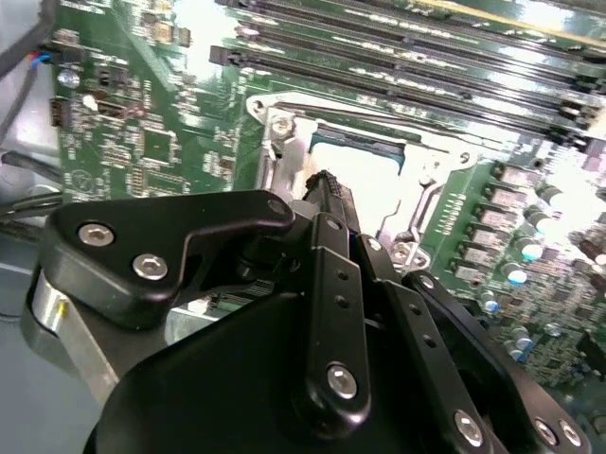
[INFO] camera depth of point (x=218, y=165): 18 centimeters
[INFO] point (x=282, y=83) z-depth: 16 centimeters
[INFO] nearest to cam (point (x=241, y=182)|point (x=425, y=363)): point (x=425, y=363)
